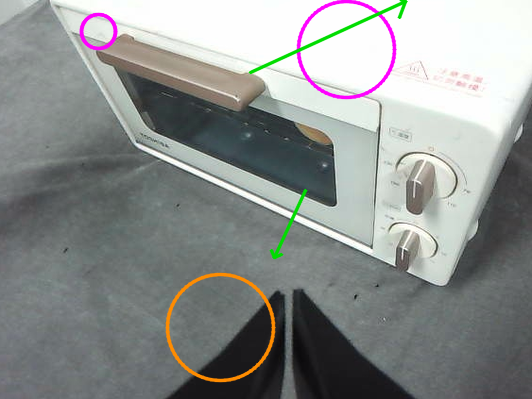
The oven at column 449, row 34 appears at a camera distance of 25.2 cm.
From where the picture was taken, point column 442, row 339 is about 34.5 cm away.
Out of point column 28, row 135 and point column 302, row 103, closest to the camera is point column 302, row 103.
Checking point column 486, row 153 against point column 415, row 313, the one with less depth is point column 486, row 153.
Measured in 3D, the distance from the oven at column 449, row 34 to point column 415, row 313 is 22.7 cm.
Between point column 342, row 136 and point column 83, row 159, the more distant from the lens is point column 83, row 159.
